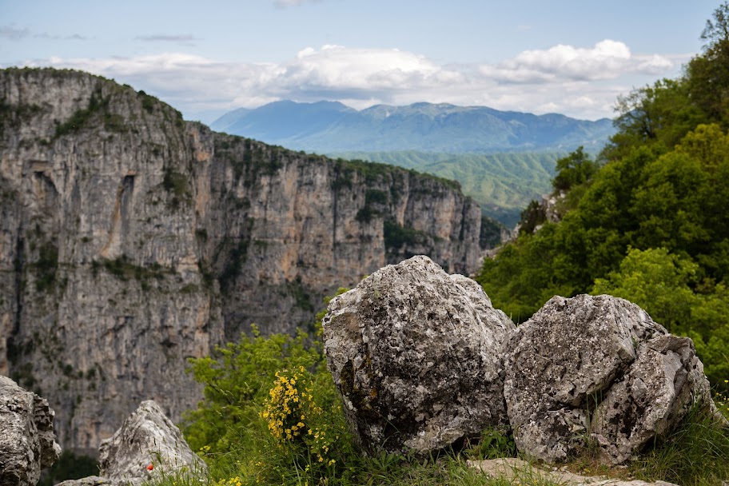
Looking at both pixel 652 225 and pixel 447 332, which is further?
pixel 652 225

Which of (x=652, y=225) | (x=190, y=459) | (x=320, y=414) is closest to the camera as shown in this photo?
(x=320, y=414)

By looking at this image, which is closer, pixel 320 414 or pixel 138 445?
pixel 320 414

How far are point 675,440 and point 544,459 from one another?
1.47 m

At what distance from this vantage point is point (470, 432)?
23.8ft

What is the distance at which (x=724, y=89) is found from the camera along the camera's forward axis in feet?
120

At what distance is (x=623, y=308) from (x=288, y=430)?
14.8ft

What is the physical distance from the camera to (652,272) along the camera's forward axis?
63.4 feet

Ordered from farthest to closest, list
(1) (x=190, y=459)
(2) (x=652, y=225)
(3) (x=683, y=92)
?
1. (3) (x=683, y=92)
2. (2) (x=652, y=225)
3. (1) (x=190, y=459)

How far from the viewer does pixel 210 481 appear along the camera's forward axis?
24.7 ft

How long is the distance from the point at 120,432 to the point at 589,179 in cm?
3746

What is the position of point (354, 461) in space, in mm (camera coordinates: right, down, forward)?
(-128, 2798, 7309)

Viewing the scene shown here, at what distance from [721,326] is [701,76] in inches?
1078

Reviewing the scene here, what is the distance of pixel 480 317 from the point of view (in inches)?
328

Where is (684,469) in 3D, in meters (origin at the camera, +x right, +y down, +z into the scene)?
(3.53, 2.50, 6.30)

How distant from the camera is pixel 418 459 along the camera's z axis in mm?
7180

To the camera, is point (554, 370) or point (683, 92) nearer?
point (554, 370)

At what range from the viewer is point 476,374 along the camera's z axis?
7.50 metres

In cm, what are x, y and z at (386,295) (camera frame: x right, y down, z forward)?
(29, 70, 760)

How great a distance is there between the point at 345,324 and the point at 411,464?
193 centimetres

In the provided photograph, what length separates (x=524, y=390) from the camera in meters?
7.12

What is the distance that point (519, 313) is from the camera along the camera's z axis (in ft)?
85.0

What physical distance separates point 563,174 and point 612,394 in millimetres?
42850
